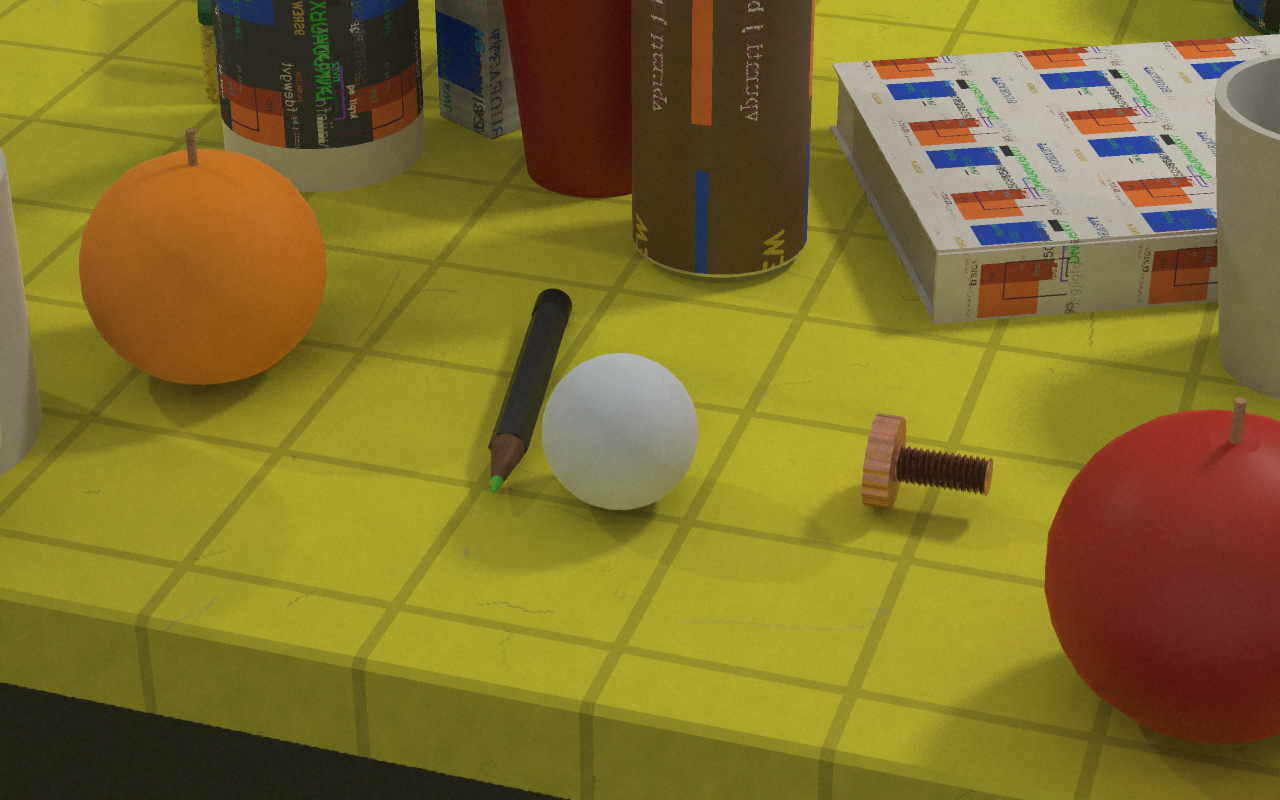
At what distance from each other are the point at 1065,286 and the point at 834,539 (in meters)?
0.139

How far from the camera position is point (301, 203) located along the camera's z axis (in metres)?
0.697

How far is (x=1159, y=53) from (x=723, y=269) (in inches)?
7.58

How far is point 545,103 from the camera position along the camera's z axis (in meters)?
0.796

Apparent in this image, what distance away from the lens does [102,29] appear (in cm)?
93.1

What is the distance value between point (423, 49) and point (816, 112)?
0.148 metres

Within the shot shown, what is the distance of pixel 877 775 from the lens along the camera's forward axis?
1.863ft

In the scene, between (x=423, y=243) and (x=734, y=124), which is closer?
(x=734, y=124)

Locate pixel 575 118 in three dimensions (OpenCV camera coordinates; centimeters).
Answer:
(-2.0, -8.7, 79.4)

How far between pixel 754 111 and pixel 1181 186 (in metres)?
0.135

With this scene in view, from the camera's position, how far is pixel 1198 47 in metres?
0.854

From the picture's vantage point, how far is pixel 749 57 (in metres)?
0.721

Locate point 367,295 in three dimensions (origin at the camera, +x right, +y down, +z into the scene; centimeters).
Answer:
(-8.0, -3.1, 75.5)

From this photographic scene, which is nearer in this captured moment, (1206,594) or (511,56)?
(1206,594)

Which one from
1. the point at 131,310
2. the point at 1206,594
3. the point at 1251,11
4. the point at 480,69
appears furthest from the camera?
the point at 1251,11

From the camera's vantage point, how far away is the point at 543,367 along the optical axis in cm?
70.1

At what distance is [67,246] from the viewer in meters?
0.783

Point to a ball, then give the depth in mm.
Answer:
(619,431), 630 mm
